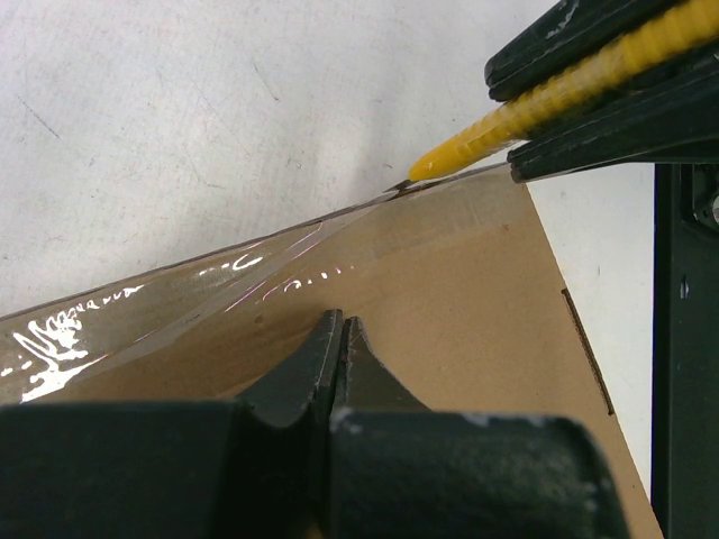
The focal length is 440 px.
Which one is deeper in the image, the point at (701, 353) or the point at (89, 274)?
(A) the point at (701, 353) (B) the point at (89, 274)
Answer: A
Where along the depth axis is the point at (549, 211), counting from the camera?
(A) 17 centimetres (B) 10 centimetres (C) 29 centimetres
Answer: C
What is the depth value of the point at (278, 262)?
(A) 20 centimetres (B) 39 centimetres
Answer: A
For this image, determine the depth of the point at (607, 284).
(A) 30 centimetres (B) 61 centimetres (C) 125 centimetres
Answer: A
Along the viewing direction, how far away is the point at (56, 109)?
(A) 4 centimetres (B) 6 centimetres (C) 18 centimetres (D) 11 centimetres
Answer: C
I'd like the distance from the camera to the point at (431, 279).
(A) 23 centimetres (B) 11 centimetres
Answer: A
How far apart are the point at (89, 274) and the point at (56, 109) in real space, point to point?
(A) 7 centimetres (B) 44 centimetres (C) 13 centimetres (D) 24 centimetres
Answer: A
I'm wondering how far the point at (607, 284) is from the point at (701, 353).
(A) 5 centimetres (B) 11 centimetres
Answer: B
